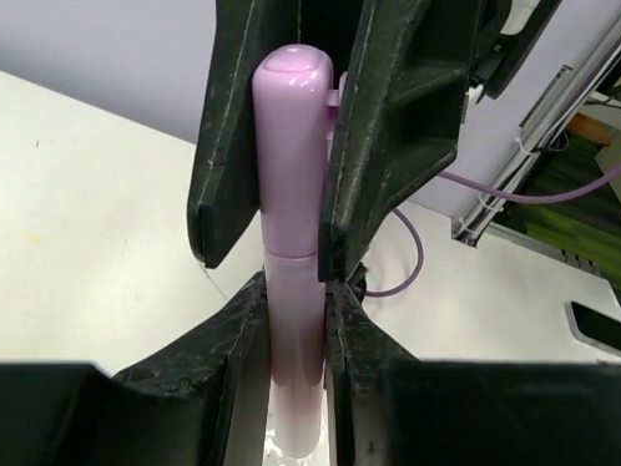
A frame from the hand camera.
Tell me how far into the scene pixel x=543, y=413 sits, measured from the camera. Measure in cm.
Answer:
That's 3.2 cm.
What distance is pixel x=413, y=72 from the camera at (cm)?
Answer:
It's about 12.2 cm away.
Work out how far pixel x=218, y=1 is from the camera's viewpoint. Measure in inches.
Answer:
4.0 in.
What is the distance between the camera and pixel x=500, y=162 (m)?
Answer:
About 0.750 m from the camera.
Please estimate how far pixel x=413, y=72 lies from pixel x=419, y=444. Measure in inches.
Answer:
Estimated: 4.2 in.
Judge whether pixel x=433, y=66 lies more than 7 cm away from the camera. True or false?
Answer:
True
